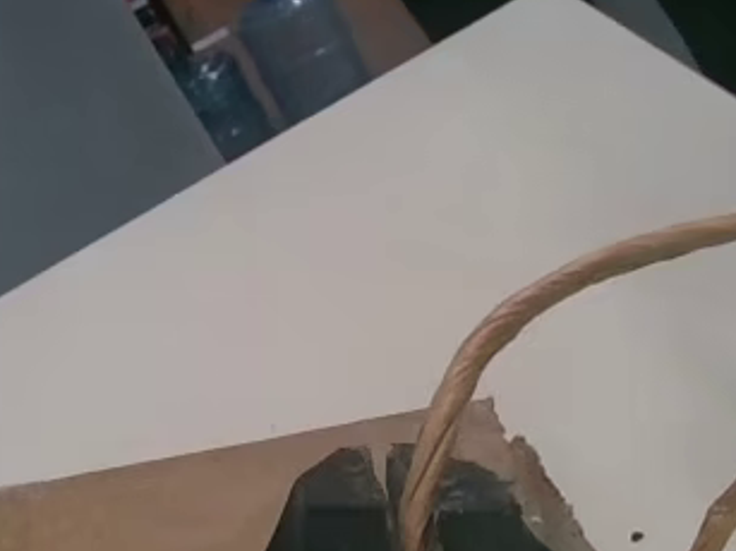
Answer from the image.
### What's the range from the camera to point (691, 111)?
About 37.2 centimeters

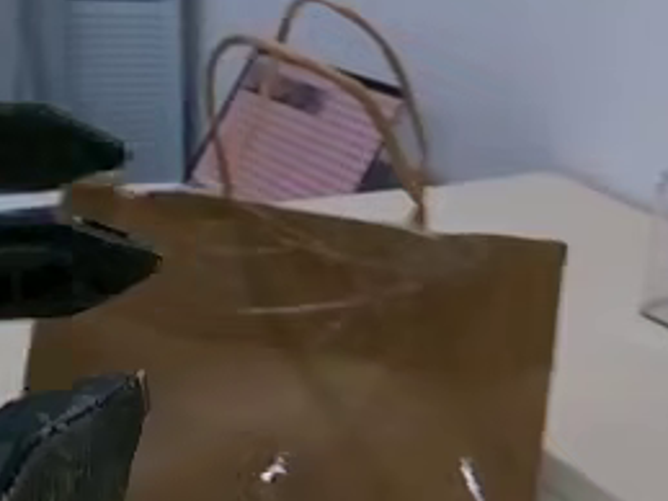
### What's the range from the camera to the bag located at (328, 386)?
About 38.4 centimeters

